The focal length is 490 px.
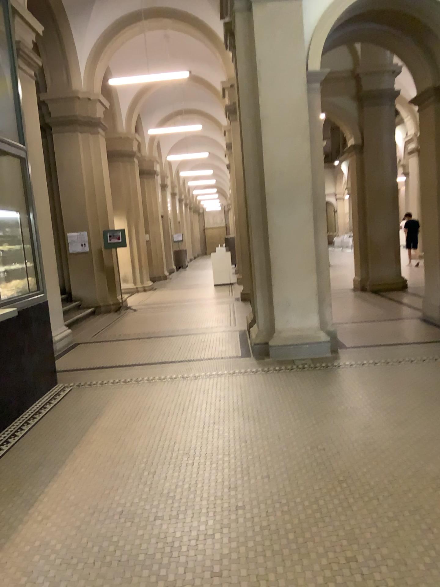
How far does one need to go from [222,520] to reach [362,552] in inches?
27.5

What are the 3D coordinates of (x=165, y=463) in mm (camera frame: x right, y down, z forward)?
(-365, 1118, 3176)

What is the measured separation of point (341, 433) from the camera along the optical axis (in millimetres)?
3400

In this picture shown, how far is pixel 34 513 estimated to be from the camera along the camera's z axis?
269 cm

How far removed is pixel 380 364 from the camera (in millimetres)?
4977

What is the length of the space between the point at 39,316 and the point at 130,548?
305cm

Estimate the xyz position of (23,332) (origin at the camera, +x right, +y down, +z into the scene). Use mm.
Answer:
(-1876, 386, 4613)

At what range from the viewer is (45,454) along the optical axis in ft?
11.4

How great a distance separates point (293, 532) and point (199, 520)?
487 mm

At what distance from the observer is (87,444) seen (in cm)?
356

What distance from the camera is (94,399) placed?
4574 mm

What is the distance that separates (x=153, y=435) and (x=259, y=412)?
0.87m

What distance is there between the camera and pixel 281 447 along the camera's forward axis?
129 inches

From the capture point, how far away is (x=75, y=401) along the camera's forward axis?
455 cm

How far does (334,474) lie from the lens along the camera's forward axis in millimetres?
2834

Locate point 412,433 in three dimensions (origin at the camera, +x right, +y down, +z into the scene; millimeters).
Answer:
(1295, 957, 3291)
